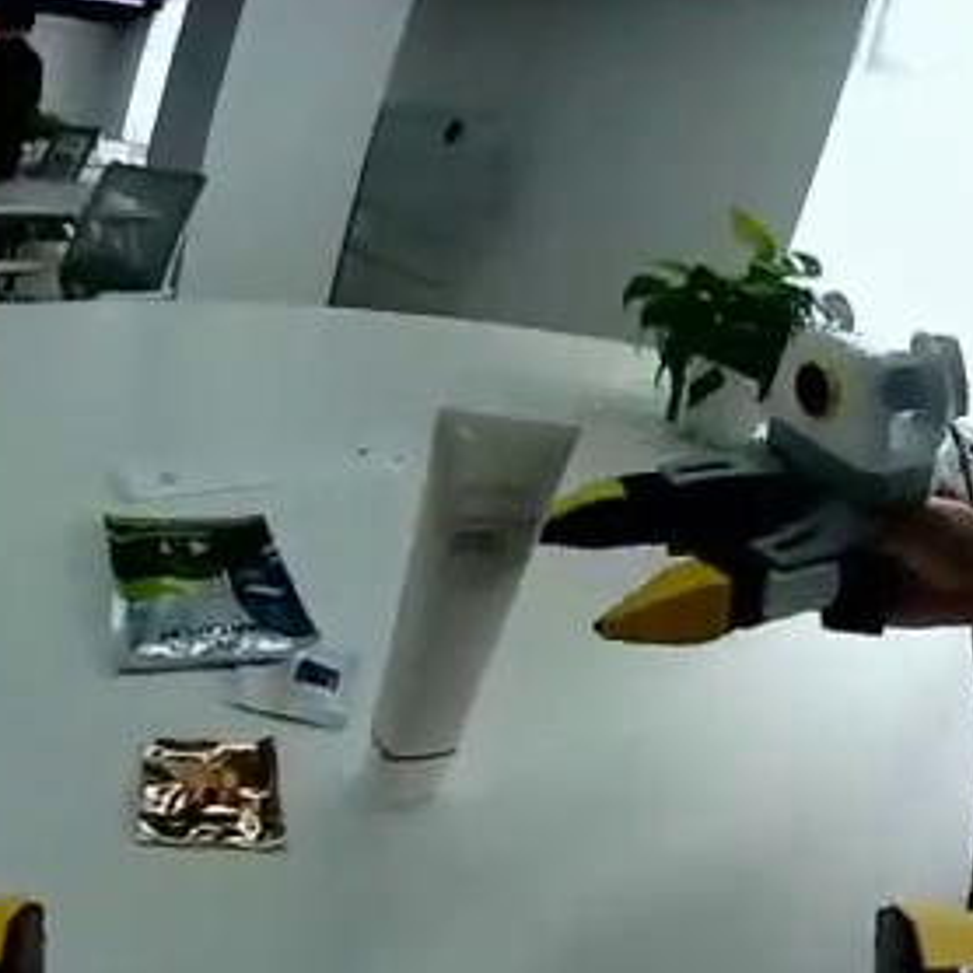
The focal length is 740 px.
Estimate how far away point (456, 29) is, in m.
2.921
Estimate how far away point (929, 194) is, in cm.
184.9
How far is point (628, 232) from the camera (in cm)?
263.0
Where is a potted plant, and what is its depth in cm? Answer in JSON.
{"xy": [722, 323], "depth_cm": 97.9}
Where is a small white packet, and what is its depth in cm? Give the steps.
Location: (309, 687)
Edge pixels: (233, 672), (346, 691)
Apparent size = √((346 - 233)² + (691 - 672)²) = 115 px
True size ≈ 6.2 cm
Depth = focal length · true size / apparent size = 740 · 6.2 / 115 = 39.9 cm
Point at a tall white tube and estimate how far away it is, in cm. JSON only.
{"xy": [498, 463], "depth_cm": 25.3}
